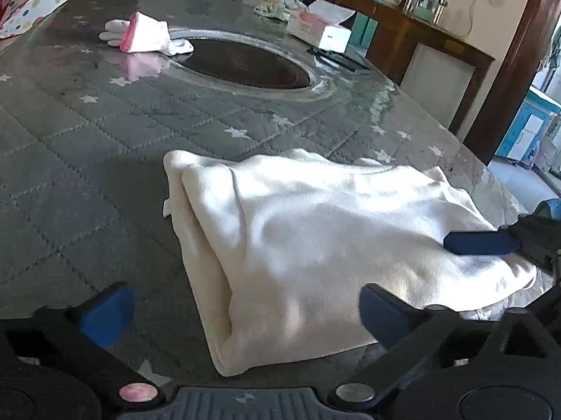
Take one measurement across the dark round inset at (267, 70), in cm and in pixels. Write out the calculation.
True size ≈ 18.3 cm
Endpoints: (193, 52), (309, 80)
Size in the image = sqrt((309 - 193)^2 + (80 - 52)^2) = 119 px
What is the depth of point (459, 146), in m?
0.511
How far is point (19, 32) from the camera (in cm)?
219.3
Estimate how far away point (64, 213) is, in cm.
21.3
